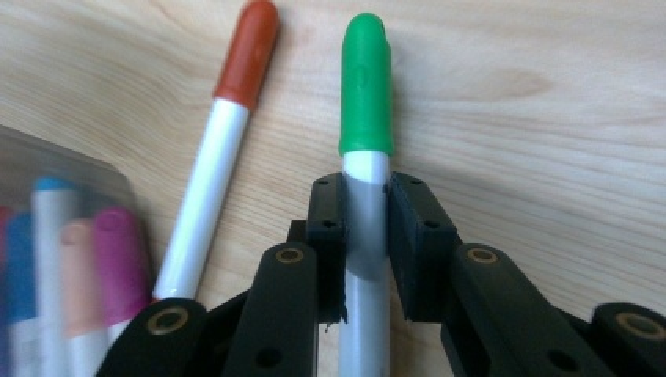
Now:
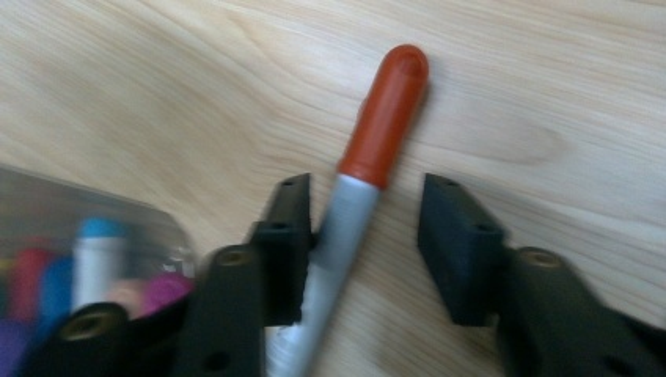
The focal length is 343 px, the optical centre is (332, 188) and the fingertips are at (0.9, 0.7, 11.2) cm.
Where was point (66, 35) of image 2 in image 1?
[7, 37]
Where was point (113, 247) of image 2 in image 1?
[66, 197]
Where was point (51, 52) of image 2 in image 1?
out of view
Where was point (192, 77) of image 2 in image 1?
[122, 55]
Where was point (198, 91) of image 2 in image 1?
[128, 65]
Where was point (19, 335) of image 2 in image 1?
out of view
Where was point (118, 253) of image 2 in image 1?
[71, 202]
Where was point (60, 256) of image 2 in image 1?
[21, 212]
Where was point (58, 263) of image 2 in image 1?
[20, 216]
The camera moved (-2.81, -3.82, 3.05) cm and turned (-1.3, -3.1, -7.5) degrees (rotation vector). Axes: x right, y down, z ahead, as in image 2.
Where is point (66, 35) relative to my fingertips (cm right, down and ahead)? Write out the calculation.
Same point in image 1: (7, 37)
Lens distortion: small
Corrected for the turn = (7, 37) rotated by (1.3, 3.1, 7.5) degrees = (59, -4)
Parallax in y = -4 - 35 = -39 px
Pixels from centre = -4 - 188 = -192 px
Depth = (focal length * move down - pixels from centre * move ahead) / parallax = (343 * (-3.82) - (-192) * 3.05) / (-39) = (-1310.26 - (-585.6)) / (-39) = -724.66 / (-39) = 18.6 cm
Right of the camera ≈ -14.6 cm
Down from the camera ≈ -8.4 cm
Offset = (right, down, depth) - fingertips = (-14.6, -8.4, 18.6) - (0.9, 0.7, 11.2) = (-15.5, -9.1, 7.4) cm
Would closing now pinch that exact spot? no
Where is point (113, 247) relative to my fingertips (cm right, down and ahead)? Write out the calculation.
Same point in image 1: (66, 197)
Lens distortion: small
Corrected for the turn = (66, 197) rotated by (1.3, 3.1, 7.5) degrees = (96, 157)
Parallax in y = 157 - 247 = -90 px
Pixels from centre = 157 - 188 = -31 px
Depth = (focal length * move down - pixels from centre * move ahead) / parallax = (343 * (-3.82) - (-31) * 3.05) / (-90) = (-1310.26 - (-94.55)) / (-90) = -1215.71 / (-90) = 13.5 cm
Right of the camera = (x - centre x) * depth / focal length = (113 - 332) * 13.5 / 343 = -8.6 cm
Down from the camera = (y - centre y) * depth / focal length = (247 - 188) * 13.5 / 343 = 2.3 cm
Offset = (right, down, depth) - fingertips = (-8.6, 2.3, 13.5) - (0.9, 0.7, 11.2) = (-9.5, 1.6, 2.3) cm
Would closing now pinch that exact spot? no
